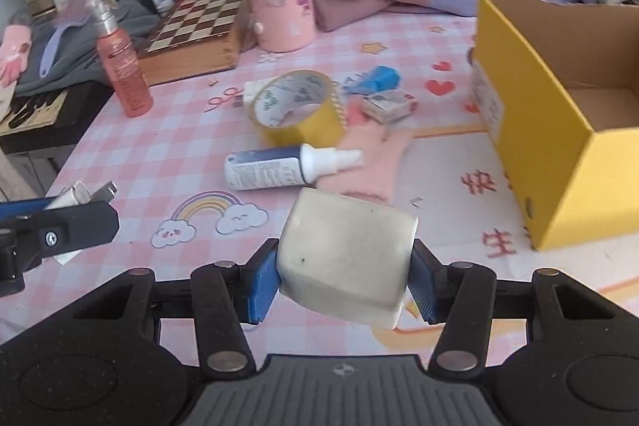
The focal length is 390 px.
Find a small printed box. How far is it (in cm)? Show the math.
Pixel: (388, 106)
Endpoints: (385, 90), (394, 122)
Span in the image = √((394 − 385)² + (122 − 90)²) = 33 px
Real span ≈ 3.5 cm
Distance from the camera = focal length × real span ÷ span in the image = 390 × 3.5 ÷ 33 = 41.4 cm
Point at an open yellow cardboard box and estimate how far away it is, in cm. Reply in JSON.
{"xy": [611, 167], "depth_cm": 20.5}
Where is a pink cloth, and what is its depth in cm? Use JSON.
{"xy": [370, 163], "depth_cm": 32.9}
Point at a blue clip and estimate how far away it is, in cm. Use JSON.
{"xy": [378, 79], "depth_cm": 41.6}
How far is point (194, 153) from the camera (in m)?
0.390
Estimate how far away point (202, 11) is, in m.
0.580
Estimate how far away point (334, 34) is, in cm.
56.2
